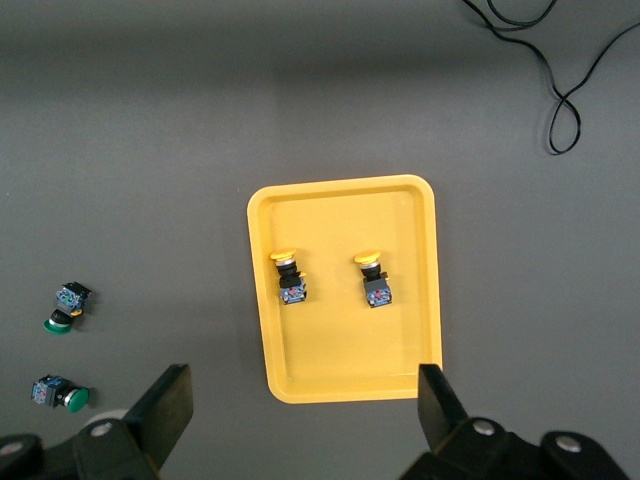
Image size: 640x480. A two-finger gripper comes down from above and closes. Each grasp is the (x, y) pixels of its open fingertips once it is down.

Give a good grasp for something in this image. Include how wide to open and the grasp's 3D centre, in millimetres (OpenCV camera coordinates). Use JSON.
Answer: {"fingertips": [[274, 277], [309, 269]], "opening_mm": 56, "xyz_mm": [-47, 49, 590]}

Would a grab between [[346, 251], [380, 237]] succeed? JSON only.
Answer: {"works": false, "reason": "slips"}

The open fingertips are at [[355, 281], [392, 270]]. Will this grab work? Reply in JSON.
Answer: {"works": true}

